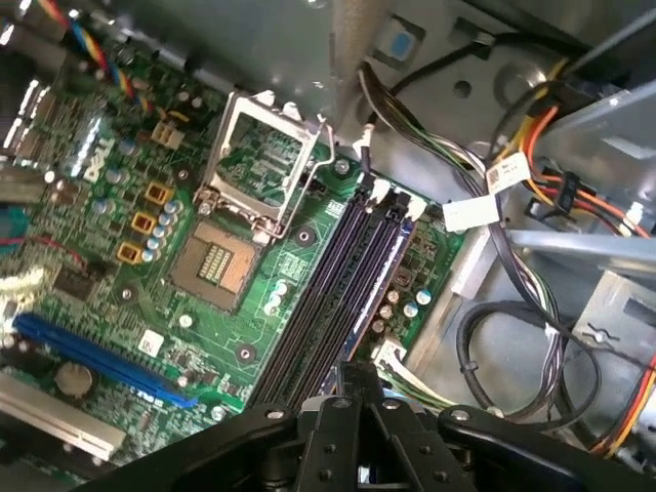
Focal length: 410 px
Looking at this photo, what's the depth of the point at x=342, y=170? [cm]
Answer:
22 cm
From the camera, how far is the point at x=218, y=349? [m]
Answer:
0.23 m
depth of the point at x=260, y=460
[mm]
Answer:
100 mm
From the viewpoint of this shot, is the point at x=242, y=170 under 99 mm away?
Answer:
no
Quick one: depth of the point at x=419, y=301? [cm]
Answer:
22 cm
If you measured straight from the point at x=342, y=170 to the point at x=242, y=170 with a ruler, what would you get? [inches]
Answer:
2 in
